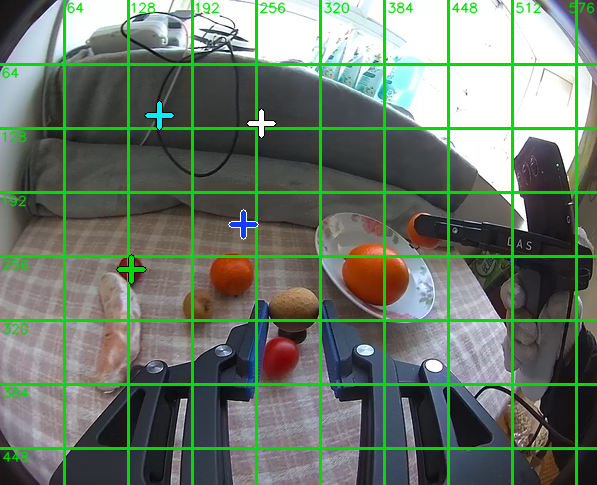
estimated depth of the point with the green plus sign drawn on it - 17.3 centimetres
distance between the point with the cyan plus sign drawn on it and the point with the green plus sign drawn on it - 18.7 centimetres
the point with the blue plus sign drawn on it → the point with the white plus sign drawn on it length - 13.2 centimetres
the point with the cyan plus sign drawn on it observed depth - 21.2 centimetres
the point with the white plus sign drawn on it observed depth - 25.8 centimetres
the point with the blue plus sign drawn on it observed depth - 29.0 centimetres
